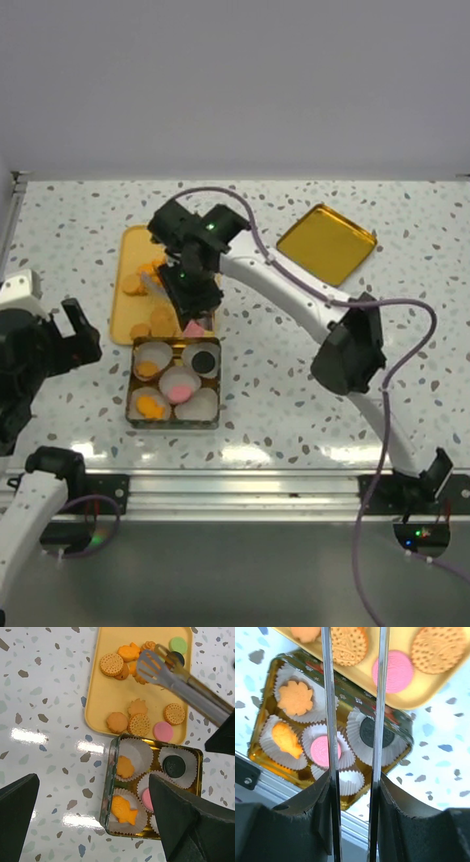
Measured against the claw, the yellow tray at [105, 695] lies right.
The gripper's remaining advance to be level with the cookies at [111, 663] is 29 centimeters.
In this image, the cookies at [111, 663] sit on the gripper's right.
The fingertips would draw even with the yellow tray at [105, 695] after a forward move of 25 centimeters.
